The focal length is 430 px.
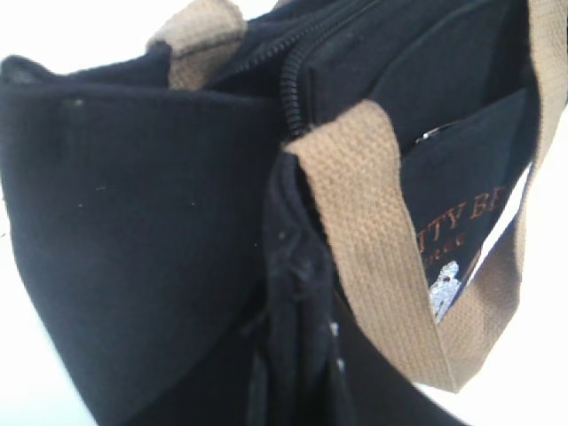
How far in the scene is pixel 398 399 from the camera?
6.9cm

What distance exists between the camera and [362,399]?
6.8 cm

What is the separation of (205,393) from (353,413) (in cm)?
2.3

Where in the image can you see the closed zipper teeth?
(292,89)

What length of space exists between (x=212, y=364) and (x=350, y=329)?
3.0cm

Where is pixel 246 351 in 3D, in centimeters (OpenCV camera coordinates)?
(-0.8, 2.8, 8.2)

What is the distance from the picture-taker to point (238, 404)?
0.066 metres

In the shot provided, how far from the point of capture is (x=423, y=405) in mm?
68

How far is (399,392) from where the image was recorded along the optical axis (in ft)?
0.232

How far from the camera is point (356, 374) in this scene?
7.6 centimetres

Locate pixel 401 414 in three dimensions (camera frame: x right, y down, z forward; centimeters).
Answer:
(1.7, 3.1, 6.4)

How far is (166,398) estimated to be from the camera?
67mm

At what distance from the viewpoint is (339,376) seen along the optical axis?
76 mm
